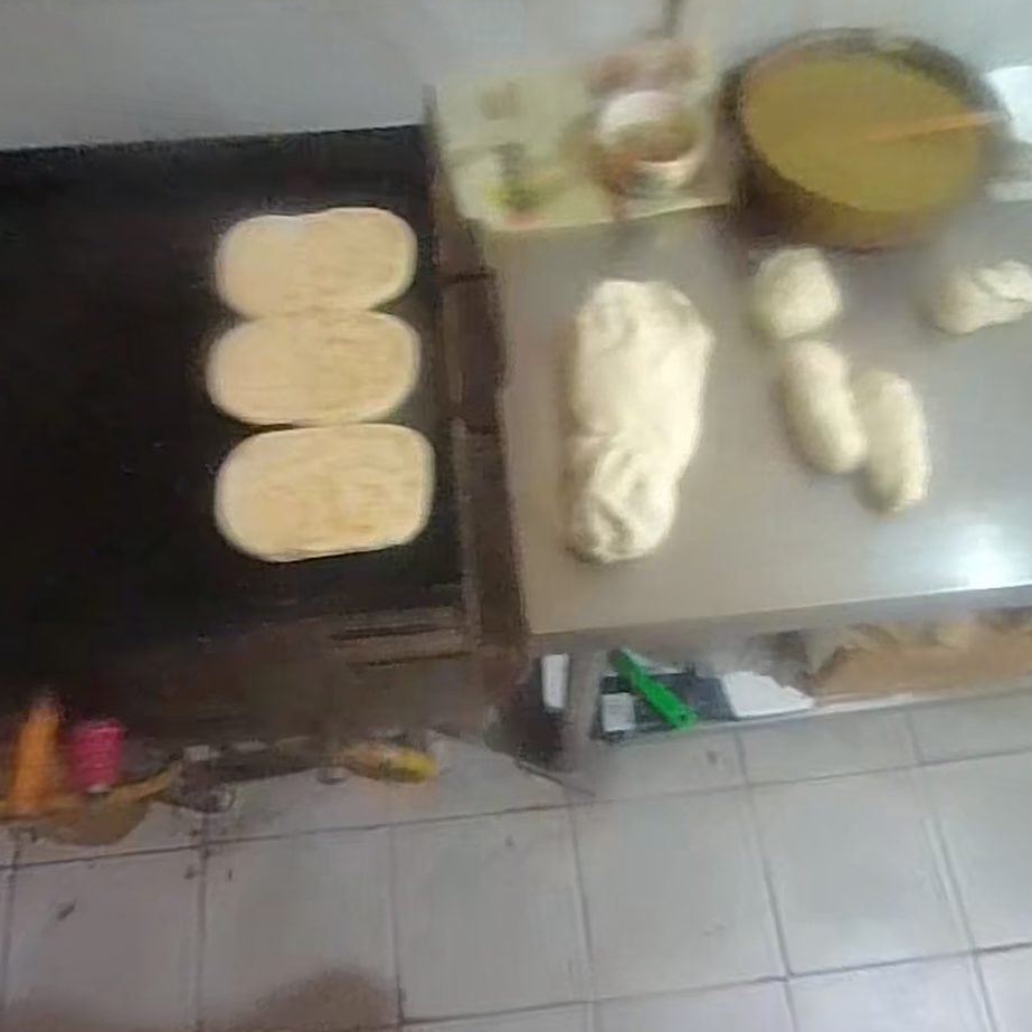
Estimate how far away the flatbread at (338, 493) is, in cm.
67.0
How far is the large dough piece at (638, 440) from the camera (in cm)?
75.3
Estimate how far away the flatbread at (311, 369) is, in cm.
70.1
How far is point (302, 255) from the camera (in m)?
0.744
